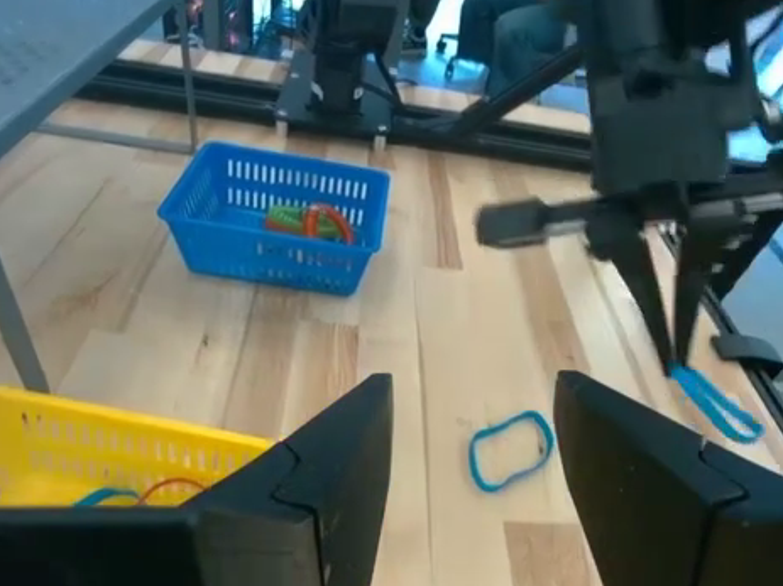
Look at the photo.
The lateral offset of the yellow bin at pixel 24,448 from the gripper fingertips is 210 millimetres to the left.
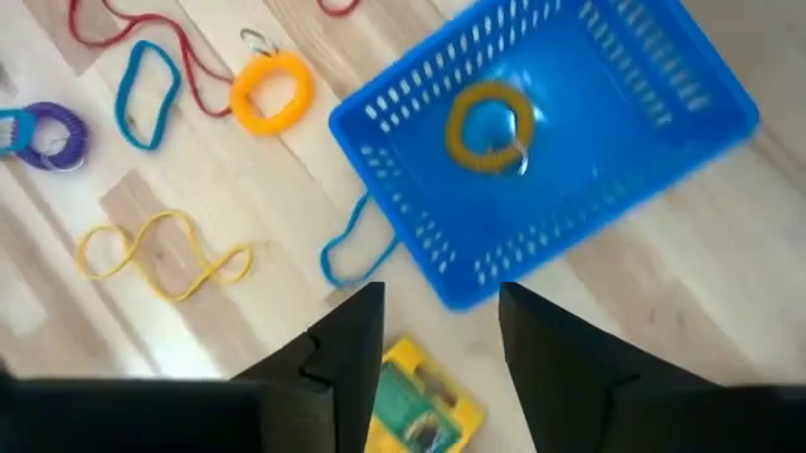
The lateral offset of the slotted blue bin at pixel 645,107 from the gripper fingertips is 118 millimetres to the right.
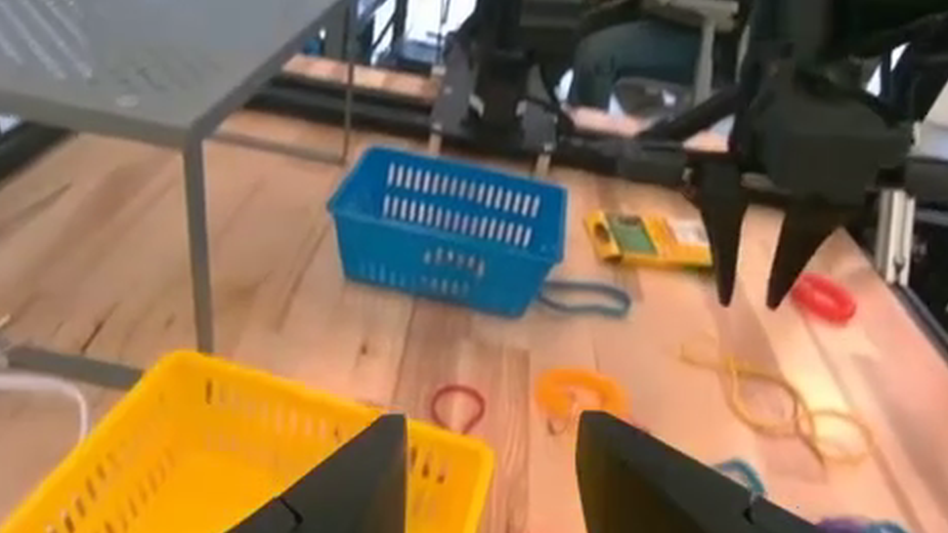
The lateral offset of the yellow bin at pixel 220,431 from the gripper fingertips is 114 millimetres to the left.
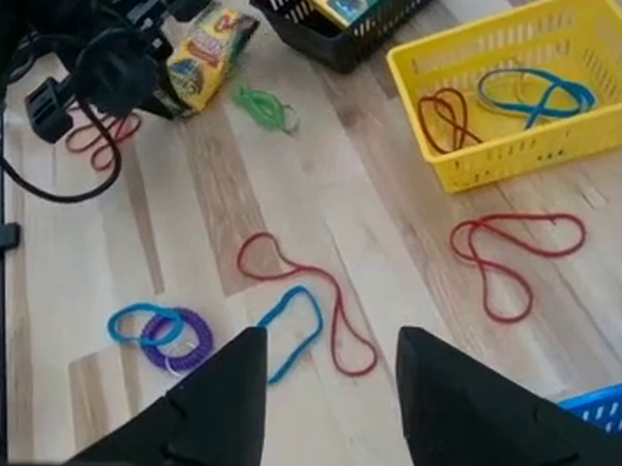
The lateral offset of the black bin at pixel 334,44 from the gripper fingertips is 33 millimetres to the right.
